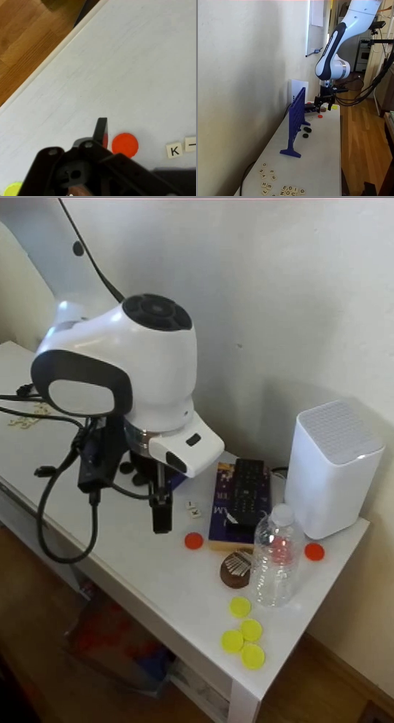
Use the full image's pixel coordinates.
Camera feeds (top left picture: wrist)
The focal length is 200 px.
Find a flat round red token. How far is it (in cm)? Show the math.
Pixel: (125, 145)
Opposite edges: (112, 140), (138, 147)
Size in pixels = sqrt((138 - 112)**2 + (147 - 140)**2) = 27 px
Real size ~ 3.3 cm
Depth = focal length * real size / size in pixels = 200 * 3.3 / 27 = 24.4 cm
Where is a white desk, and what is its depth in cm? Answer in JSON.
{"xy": [156, 68], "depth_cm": 22.0}
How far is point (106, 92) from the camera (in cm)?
22.2
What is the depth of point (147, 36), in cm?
21.1
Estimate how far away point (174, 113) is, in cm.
23.7
